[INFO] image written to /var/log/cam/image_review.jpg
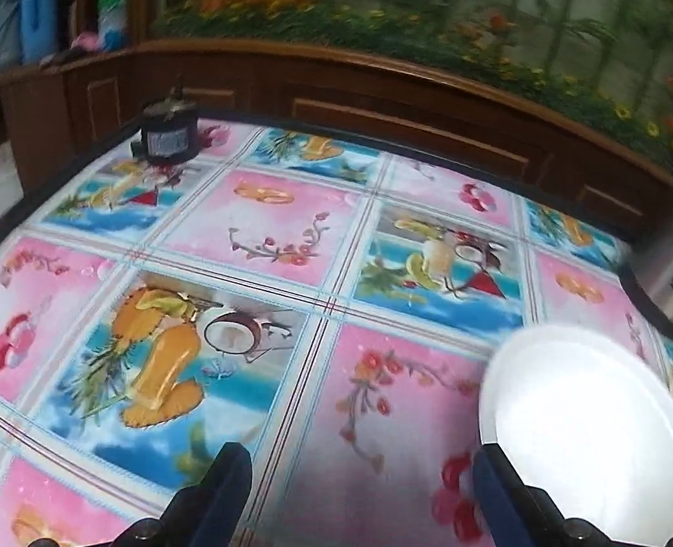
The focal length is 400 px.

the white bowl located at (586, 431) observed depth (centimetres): 18.1
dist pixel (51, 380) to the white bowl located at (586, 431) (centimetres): 30.7
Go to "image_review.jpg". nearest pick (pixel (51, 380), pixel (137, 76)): pixel (51, 380)
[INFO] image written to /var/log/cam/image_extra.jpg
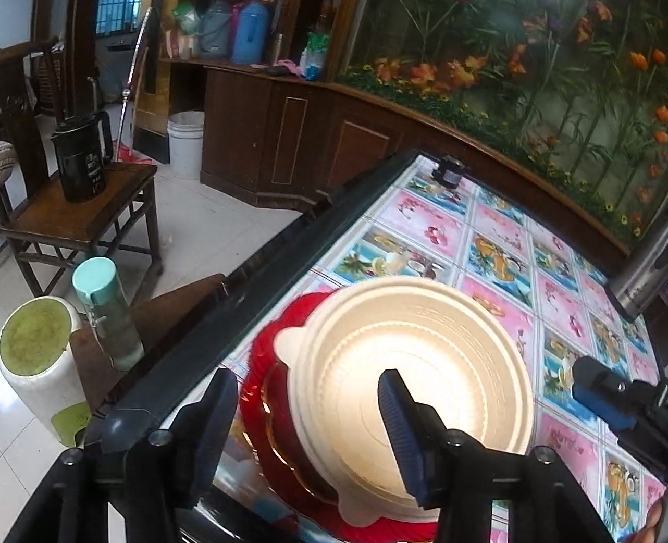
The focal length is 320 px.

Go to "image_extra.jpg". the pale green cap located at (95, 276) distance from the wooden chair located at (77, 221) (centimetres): 49.6
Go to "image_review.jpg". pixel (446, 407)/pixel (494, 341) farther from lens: pixel (494, 341)
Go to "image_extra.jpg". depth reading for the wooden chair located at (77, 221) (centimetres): 62.2
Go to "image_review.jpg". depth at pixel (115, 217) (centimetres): 28.8
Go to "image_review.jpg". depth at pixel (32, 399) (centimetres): 16.6
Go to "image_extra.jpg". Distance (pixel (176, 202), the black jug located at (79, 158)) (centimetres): 91.0
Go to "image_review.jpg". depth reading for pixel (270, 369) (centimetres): 20.3
